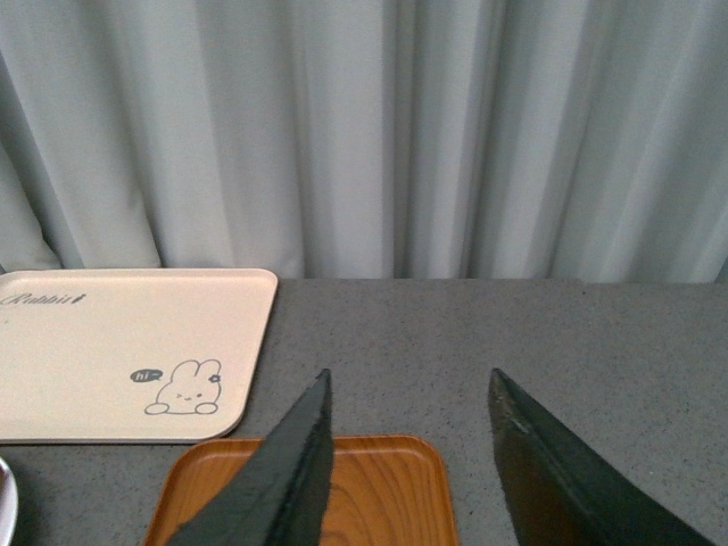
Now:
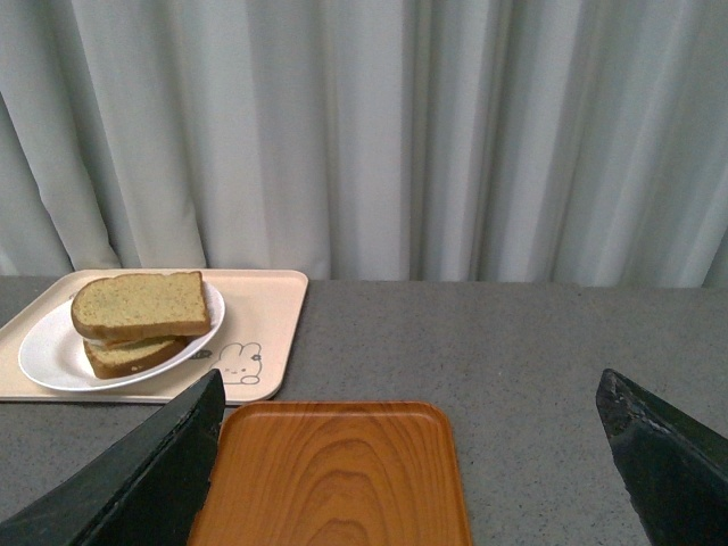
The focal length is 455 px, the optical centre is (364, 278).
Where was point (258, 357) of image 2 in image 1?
[217, 378]
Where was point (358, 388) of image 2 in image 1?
[335, 416]
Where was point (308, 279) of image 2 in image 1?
[278, 278]
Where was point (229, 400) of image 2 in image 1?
[179, 438]
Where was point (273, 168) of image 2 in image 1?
[232, 153]
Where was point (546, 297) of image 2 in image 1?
[547, 296]
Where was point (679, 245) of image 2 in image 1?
[693, 236]
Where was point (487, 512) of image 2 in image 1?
out of view
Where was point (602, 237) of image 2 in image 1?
[609, 228]
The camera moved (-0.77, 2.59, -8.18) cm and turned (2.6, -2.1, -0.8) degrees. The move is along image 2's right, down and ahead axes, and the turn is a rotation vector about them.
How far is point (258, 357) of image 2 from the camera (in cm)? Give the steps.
Same point in image 1: (217, 378)
Lens distortion: small
With the camera's turn undone = (217, 378) rotated by (-2.6, 2.1, 0.8) degrees = (232, 397)
Shift in y = 397 - 357 = 40 px
Pixels from centre = 397 - 278 = 119 px
Depth = (focal length · move down - pixels from centre · move ahead) / shift = (455 · 2.59 - 119 · (-8.18)) / 40 = (1178.45 - (-973.42)) / 40 = 2151.87 / 40 = 53.8 cm
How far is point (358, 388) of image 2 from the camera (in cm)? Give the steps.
Same point in image 1: (335, 416)
Lens distortion: small
With the camera's turn undone = (335, 416) rotated by (-2.6, 2.1, 0.8) degrees = (349, 438)
Shift in y = 438 - 388 = 50 px
Pixels from centre = 438 - 278 = 160 px
Depth = (focal length · move down - pixels from centre · move ahead) / shift = (455 · 2.59 - 160 · (-8.18)) / 50 = (1178.45 - (-1308.8)) / 50 = 2487.25 / 50 = 49.7 cm
